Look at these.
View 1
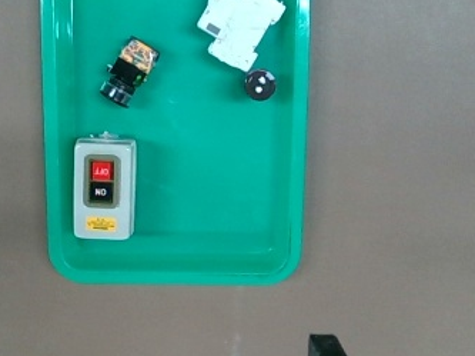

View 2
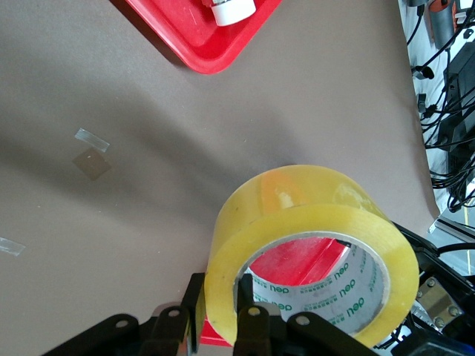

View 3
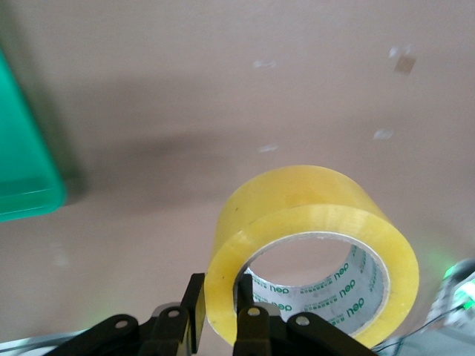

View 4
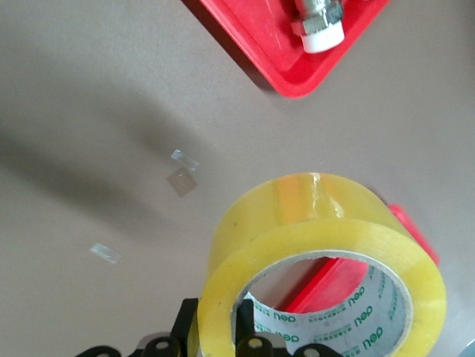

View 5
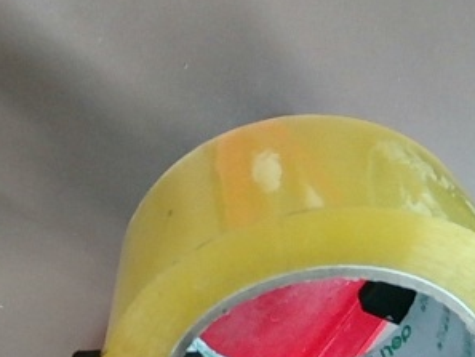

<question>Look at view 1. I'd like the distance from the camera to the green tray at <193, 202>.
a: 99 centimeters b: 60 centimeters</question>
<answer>b</answer>
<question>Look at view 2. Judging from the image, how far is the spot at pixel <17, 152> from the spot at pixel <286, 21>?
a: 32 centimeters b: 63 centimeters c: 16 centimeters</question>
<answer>a</answer>
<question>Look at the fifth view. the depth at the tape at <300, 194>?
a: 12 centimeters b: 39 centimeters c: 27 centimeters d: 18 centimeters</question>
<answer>a</answer>
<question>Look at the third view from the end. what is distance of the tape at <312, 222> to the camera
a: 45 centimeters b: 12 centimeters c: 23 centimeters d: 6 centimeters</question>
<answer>b</answer>
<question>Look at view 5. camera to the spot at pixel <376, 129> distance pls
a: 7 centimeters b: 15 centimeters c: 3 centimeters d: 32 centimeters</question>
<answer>b</answer>
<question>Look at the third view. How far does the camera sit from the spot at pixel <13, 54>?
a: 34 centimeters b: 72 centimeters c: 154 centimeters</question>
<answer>a</answer>
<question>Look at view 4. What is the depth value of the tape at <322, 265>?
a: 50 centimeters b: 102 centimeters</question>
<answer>a</answer>
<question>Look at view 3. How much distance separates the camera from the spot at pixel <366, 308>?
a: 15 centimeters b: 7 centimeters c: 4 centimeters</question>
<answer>a</answer>
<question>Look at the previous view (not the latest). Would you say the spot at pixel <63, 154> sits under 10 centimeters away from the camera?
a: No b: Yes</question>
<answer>a</answer>
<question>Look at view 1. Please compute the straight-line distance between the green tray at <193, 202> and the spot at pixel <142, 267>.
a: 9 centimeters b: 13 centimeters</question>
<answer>a</answer>
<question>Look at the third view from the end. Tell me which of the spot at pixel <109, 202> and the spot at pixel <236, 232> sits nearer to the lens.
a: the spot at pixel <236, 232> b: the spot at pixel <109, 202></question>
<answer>a</answer>
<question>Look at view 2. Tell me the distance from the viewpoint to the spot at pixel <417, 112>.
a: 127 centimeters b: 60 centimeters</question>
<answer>b</answer>
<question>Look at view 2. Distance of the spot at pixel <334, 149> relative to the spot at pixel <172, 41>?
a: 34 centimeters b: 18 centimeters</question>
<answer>a</answer>
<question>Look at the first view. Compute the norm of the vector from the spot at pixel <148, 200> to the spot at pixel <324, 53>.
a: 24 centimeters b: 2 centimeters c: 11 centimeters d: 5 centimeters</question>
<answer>a</answer>
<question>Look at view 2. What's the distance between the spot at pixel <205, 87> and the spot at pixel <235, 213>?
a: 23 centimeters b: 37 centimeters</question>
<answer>a</answer>
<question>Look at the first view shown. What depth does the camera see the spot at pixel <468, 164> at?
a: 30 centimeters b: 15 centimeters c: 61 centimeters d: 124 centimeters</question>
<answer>c</answer>
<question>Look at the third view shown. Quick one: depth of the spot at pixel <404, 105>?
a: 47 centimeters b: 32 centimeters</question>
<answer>a</answer>
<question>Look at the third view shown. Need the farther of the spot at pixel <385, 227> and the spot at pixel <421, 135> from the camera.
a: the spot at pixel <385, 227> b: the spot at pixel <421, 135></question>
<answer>b</answer>
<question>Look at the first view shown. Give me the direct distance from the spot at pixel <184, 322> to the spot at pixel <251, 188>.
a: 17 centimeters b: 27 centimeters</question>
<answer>a</answer>
